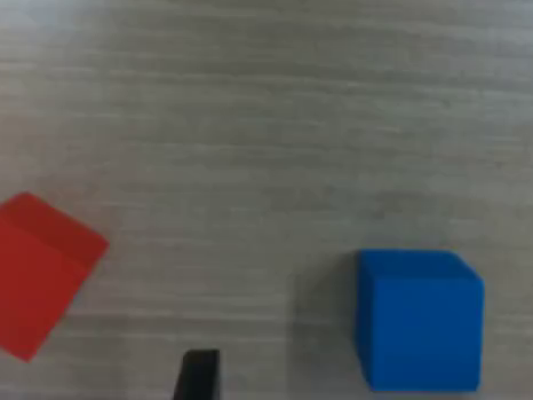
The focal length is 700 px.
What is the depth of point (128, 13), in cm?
17.7
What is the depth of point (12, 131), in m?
0.178
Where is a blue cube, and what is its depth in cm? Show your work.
Position in the image: (420, 297)
Edges: (356, 319), (481, 323)
Apparent size = √((481 - 356)² + (323 - 319)²) = 125 px
Physical size ≈ 3.1 cm
Distance from the camera = focal length · physical size / apparent size = 700 · 3.1 / 125 = 17.4 cm
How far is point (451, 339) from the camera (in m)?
0.158
